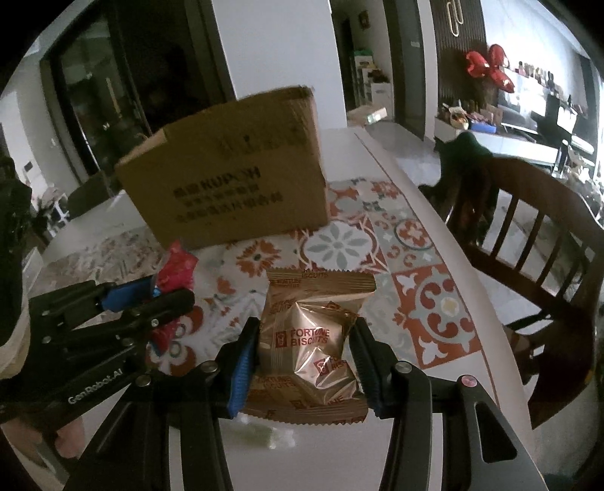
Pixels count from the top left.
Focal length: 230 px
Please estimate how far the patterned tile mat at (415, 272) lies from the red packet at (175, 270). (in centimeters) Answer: ~21.0 centimeters
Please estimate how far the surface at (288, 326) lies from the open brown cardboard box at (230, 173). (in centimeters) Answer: ~17.7 centimeters
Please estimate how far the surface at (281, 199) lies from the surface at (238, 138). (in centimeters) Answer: ~8.1 centimeters
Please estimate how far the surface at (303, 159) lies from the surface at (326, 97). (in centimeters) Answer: ~120.2 centimeters
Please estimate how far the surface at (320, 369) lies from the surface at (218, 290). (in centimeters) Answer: ~18.3 centimeters
